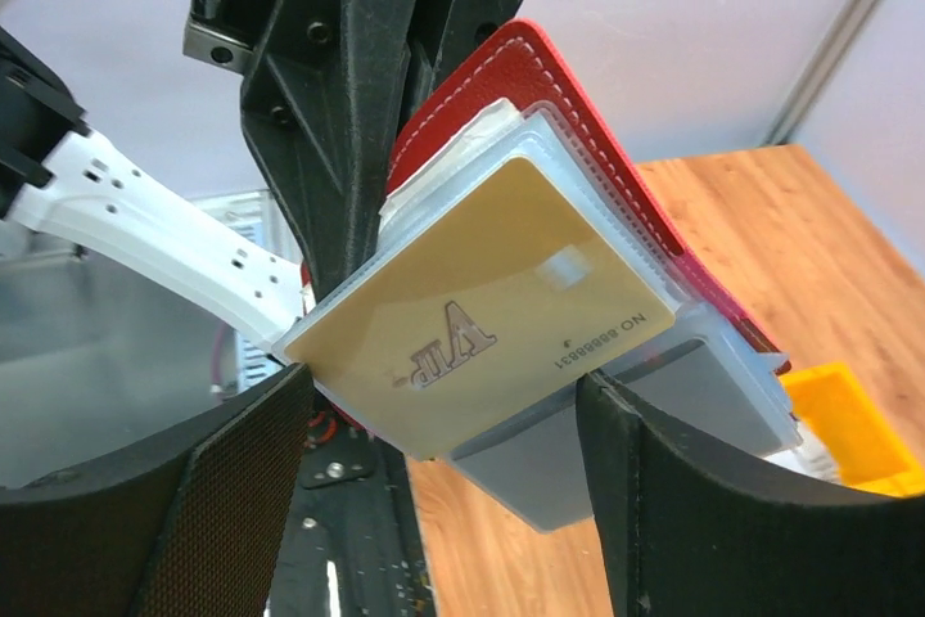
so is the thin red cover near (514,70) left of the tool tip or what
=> no
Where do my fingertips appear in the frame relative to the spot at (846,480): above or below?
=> The fingertips appear above the spot at (846,480) in the frame.
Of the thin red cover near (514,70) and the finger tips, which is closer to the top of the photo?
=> The thin red cover near (514,70) is nearer the top of the photo than the finger tips.
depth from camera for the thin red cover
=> Depth: 10.2 cm.
